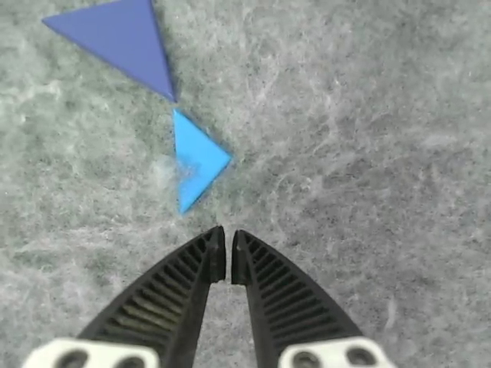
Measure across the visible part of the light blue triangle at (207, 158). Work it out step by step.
Real size ≈ 2.4 cm
Endpoints: (177, 161), (230, 157)
Size in the image = sqrt((230 - 177)^2 + (161 - 157)^2) = 53 px
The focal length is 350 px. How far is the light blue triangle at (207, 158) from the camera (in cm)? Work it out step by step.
Distance from the camera = focal length * real size / size in the image = 350 * 2.4 / 53 = 15.8 cm
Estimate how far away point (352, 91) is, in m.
0.164
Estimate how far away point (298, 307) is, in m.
0.094
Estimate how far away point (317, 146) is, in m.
0.163
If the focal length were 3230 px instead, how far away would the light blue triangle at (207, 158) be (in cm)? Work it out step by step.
Distance from the camera = focal length * real size / size in the image = 3230 * 2.4 / 53 = 146.3 cm
